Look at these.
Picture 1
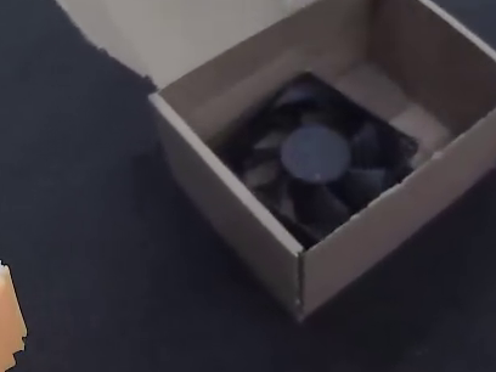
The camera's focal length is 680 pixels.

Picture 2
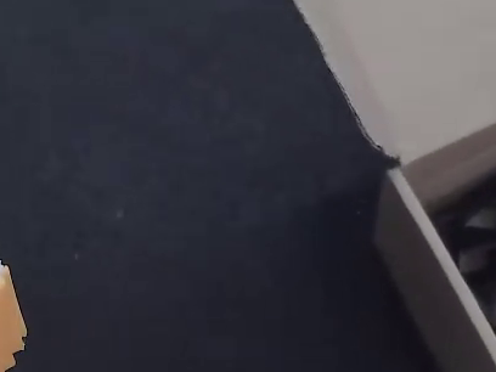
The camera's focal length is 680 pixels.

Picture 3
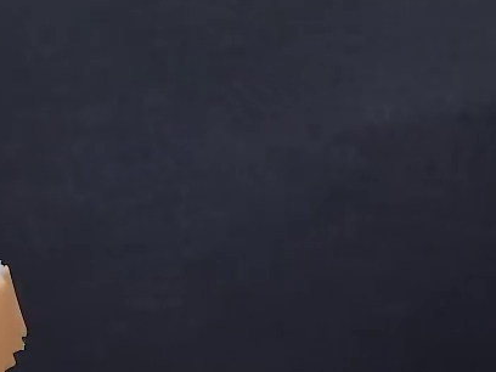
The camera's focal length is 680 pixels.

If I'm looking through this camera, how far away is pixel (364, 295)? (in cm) around 29.1 cm
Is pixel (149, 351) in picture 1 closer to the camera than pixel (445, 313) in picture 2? no
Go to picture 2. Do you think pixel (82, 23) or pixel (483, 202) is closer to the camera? pixel (483, 202)
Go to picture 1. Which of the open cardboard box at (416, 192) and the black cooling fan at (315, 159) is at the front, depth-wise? the open cardboard box
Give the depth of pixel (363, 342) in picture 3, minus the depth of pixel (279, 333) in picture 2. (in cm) -6.8 cm
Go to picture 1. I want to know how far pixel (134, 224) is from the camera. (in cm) around 41.8 cm
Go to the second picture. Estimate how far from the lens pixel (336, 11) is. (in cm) around 29.2 cm
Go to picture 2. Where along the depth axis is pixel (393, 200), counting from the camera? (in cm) around 29.8 cm
